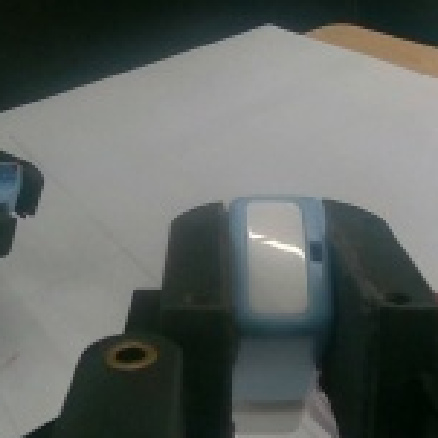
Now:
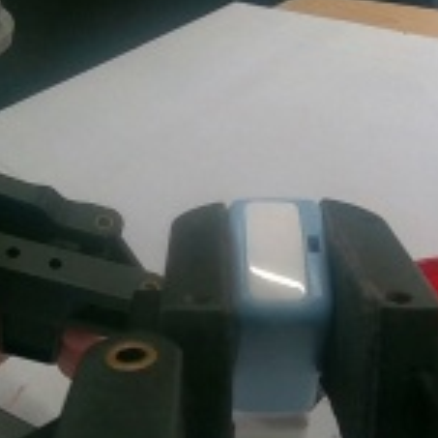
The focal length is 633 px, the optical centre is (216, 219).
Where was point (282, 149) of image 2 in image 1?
[283, 171]
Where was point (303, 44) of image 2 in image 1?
[322, 74]
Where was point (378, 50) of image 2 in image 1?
[392, 88]
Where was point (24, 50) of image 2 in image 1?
[67, 44]
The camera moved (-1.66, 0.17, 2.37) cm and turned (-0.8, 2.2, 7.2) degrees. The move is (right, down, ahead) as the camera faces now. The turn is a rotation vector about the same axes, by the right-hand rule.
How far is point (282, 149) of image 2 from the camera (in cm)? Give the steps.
Same point in image 1: (283, 171)
Lens distortion: small
Corrected for the turn = (283, 171) rotated by (0.8, -2.2, -7.2) degrees = (252, 156)
Disparity in x = 252 - 282 = -30 px
Pixels from centre = 252 - 216 = 36 px
Depth = (focal length * move right - pixels from centre * move ahead) / disparity = (633 * (-1.66) - 36 * 2.37) / (-30) = (-1050.78 - 85.32) / (-30) = -1136.1 / (-30) = 37.9 cm
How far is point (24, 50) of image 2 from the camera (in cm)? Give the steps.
Same point in image 1: (67, 44)
Lens distortion: small
Corrected for the turn = (67, 44) rotated by (0.8, -2.2, -7.2) degrees = (19, 54)
Disparity in x = 19 - 24 = -5 px, too small to triangulate
Estimated depth ~ 120.5 cm
